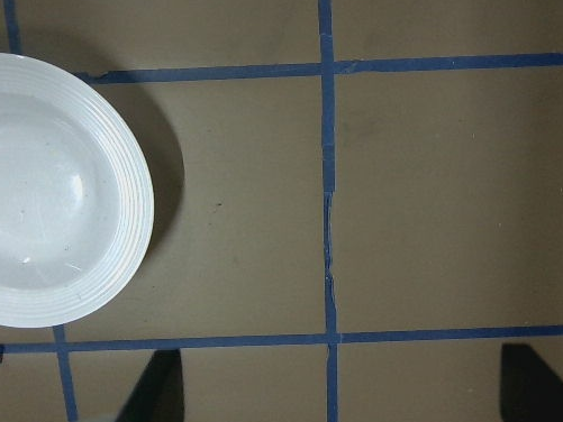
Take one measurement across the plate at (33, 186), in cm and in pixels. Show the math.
Actual size ≈ 21.5 cm
Edge pixels: (46, 63), (46, 326)
Size in pixels = 326 − 63 = 263 px
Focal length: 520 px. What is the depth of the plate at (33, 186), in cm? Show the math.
Depth = focal length × actual size / size in pixels = 520 × 21.5 / 263 = 42.5 cm
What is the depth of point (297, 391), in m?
0.481
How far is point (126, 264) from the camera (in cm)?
41.8
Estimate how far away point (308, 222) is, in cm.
44.3
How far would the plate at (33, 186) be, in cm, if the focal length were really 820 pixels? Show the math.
Depth = focal length × actual size / size in pixels = 820 × 21.5 / 263 = 67.0 cm
